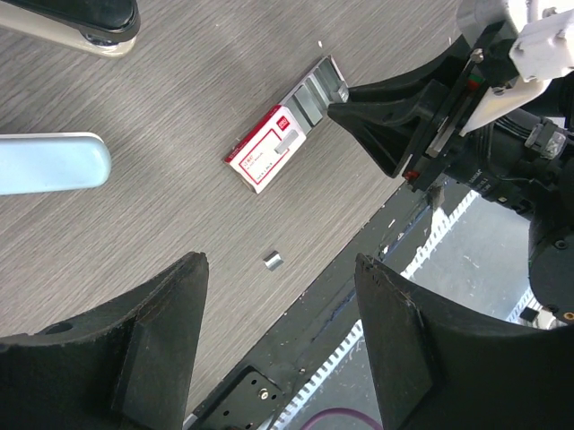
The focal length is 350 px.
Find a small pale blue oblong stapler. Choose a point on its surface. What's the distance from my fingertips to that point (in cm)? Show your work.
Where the fingertips would meet: at (279, 260), depth ≈ 14.9 cm
Small pale blue oblong stapler: at (52, 161), depth ≈ 18.6 cm
Ahead = object depth - fingertip depth = 18.6 - 14.9 = 3.7 cm
Right of the fingertips ≈ -12.3 cm
Down from the fingertips ≈ -4.8 cm
Distance = sqrt(ahead^2 + right^2 + down^2) = sqrt(3.7^2 + (-12.3)^2 + (-4.8)^2) = 13.7 cm
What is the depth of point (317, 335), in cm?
40.9
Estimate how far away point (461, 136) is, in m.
0.197
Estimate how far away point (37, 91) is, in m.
0.214
